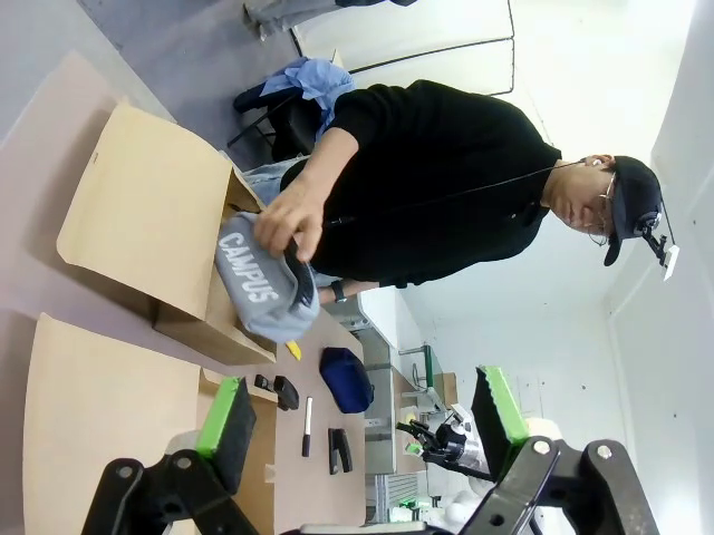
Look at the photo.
- Judge whether the spot at pixel <218, 250> lies more than 1.2 meters away from the camera. Return a boolean.
= False
- Which lies at the greater depth: the spot at pixel <122, 30> or the spot at pixel <661, 507>?
= spot at pixel <661, 507>
- Looking at this photo, what's the depth of the spot at pixel <442, 37>? In m, please. Leave out the unit.
= 2.64
